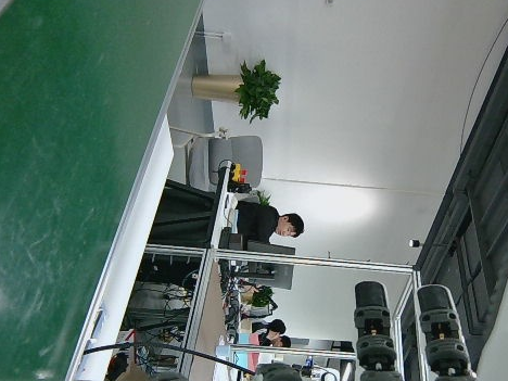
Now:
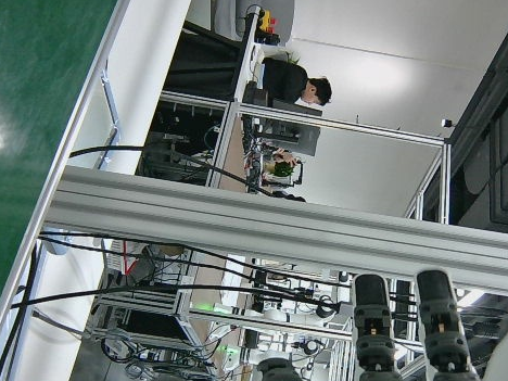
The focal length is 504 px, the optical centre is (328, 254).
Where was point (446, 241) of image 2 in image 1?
out of view
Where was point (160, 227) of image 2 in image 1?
out of view
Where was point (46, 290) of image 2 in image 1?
out of view
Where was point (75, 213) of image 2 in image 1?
out of view
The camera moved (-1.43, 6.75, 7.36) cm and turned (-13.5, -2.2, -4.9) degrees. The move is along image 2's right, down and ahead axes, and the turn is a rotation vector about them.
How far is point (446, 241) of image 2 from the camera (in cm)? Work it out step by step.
Same point in image 1: out of view, so can't triangulate
Depth by eye ≈ 51.7 cm
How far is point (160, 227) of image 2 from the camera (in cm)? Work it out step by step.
Same point in image 1: out of view, so can't triangulate
Depth by eye ≈ 49.4 cm
